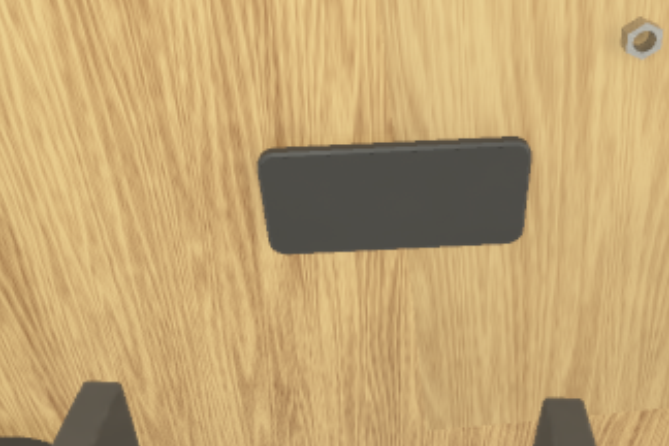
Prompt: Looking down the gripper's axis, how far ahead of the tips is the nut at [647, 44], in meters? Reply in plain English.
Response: Along where the gripper points, the separation between its tips and the nut at [647, 44] is 0.211 m.

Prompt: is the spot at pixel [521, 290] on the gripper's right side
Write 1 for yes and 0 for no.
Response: 1

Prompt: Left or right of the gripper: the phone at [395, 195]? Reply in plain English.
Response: From the hand's current position, the phone at [395, 195] is to the right.

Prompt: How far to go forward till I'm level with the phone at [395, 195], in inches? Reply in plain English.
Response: Only counting the approach direction, the phone at [395, 195] is forward of the fingertip plane by 7.9 in.

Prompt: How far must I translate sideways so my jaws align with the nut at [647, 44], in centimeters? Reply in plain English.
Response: The left-right offset of the nut at [647, 44] with respect to the end effector is 13.0 cm right.

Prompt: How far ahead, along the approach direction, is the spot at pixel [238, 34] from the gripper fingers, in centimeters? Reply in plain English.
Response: In the gripper's forward direction, the gap from the tips to the spot at pixel [238, 34] measures 20.2 cm.

